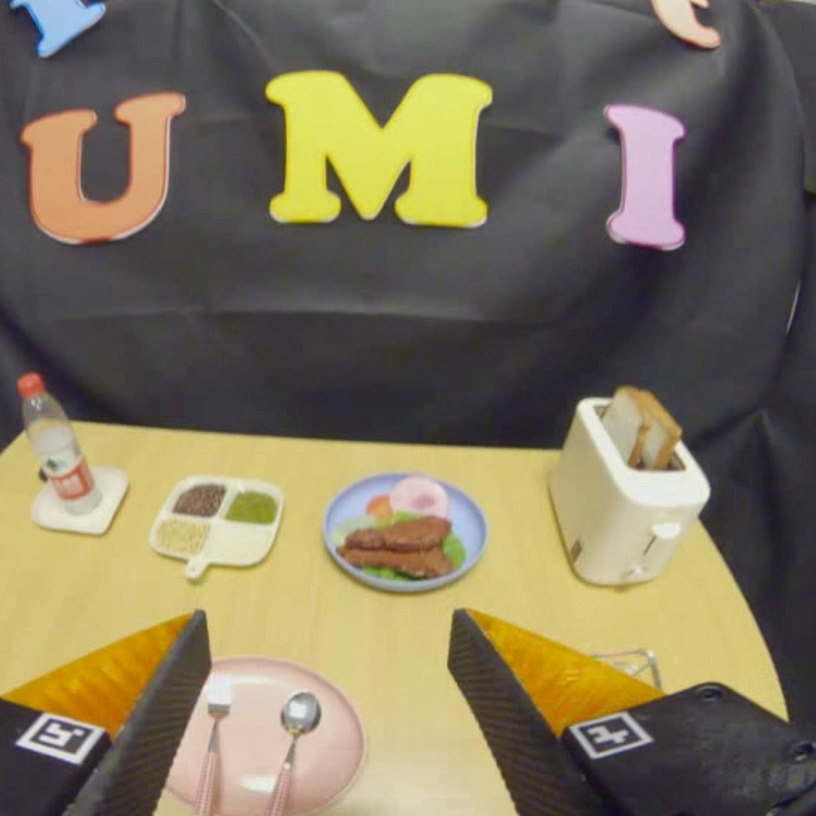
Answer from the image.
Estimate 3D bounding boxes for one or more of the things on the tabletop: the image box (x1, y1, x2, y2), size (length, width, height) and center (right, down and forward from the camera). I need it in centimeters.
- white divided sauce dish: [149, 475, 284, 580], [15.6, 11.7, 1.5], [-22.8, 18.2, 51.9] cm

